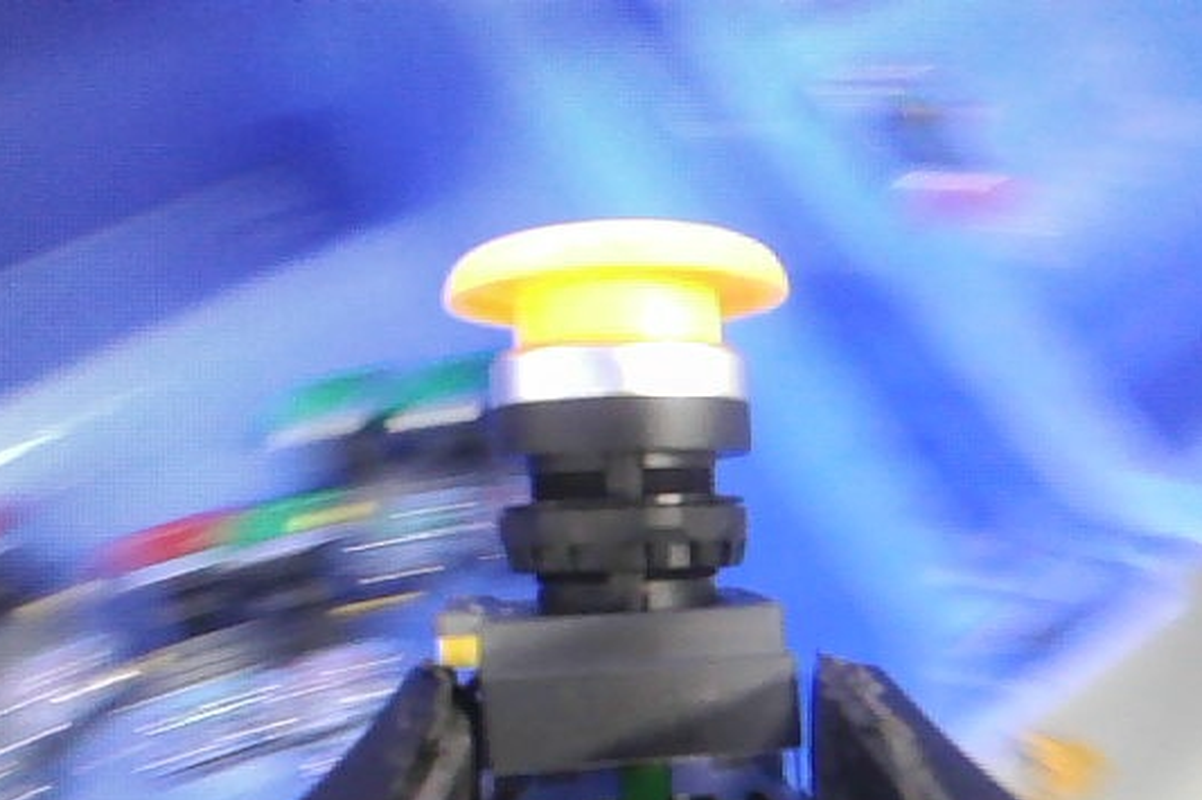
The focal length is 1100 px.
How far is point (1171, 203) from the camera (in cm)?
50.9
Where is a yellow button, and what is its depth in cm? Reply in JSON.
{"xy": [623, 280], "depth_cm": 11.4}
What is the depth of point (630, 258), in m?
0.111
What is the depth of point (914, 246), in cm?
27.2
